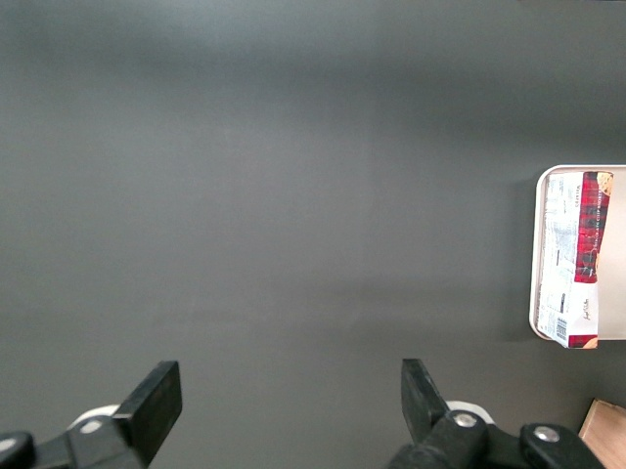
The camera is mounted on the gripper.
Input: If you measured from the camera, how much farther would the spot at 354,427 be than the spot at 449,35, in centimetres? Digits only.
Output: 8.7
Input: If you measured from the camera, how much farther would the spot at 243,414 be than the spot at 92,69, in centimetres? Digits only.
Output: 7.9
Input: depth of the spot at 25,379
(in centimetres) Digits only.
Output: 58.6
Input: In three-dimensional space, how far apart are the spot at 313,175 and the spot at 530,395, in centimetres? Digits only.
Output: 48.1
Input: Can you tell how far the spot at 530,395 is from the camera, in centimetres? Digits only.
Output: 59.1
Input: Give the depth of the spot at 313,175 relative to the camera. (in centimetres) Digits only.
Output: 54.6
